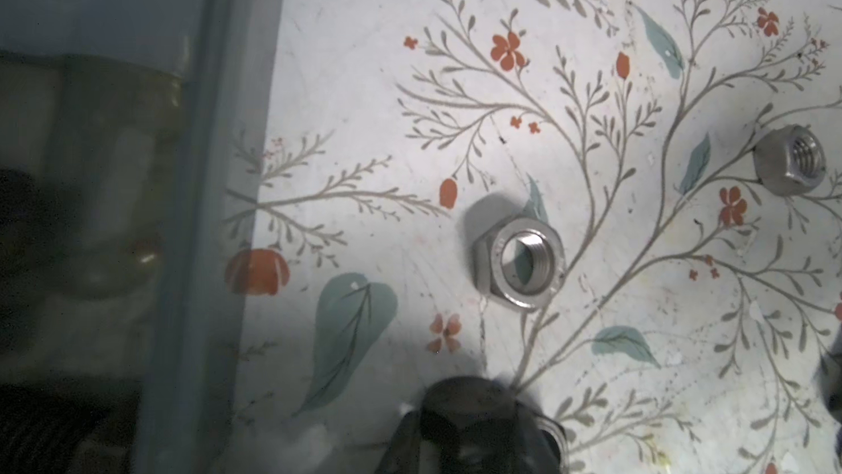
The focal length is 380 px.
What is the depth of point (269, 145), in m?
0.101
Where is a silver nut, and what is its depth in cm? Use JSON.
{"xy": [527, 293], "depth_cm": 10.7}
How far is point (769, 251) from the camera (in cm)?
15.6
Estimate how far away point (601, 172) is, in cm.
13.5
